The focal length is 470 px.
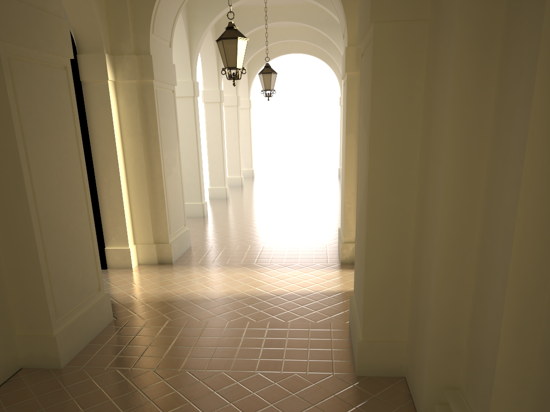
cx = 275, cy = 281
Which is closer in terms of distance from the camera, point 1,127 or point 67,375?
point 1,127

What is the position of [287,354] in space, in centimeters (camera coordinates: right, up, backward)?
(16, -92, -584)

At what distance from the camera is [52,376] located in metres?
5.47

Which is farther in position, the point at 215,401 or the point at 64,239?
the point at 64,239

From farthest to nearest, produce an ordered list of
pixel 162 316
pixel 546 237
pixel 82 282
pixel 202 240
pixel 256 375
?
pixel 202 240, pixel 162 316, pixel 82 282, pixel 256 375, pixel 546 237

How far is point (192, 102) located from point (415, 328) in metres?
11.5

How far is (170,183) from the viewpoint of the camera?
32.4 ft

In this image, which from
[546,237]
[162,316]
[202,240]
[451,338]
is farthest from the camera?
[202,240]

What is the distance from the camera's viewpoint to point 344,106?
950cm

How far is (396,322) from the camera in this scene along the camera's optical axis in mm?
5125

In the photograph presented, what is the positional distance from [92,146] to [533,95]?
808 cm

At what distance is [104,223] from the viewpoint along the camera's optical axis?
9.39 metres

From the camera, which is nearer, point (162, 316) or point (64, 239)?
point (64, 239)

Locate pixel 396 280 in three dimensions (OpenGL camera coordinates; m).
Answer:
(1.29, 0.00, -4.97)

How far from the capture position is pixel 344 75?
29.2 feet

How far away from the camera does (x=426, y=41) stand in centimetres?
424

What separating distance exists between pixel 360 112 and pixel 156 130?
16.1 ft

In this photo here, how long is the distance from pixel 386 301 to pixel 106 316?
4.07 metres

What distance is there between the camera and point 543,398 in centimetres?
312

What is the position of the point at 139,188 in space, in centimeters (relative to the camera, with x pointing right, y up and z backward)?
(-270, 185, -940)

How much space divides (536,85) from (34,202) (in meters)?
4.88

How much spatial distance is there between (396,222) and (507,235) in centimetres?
173

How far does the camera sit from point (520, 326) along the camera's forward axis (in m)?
3.18
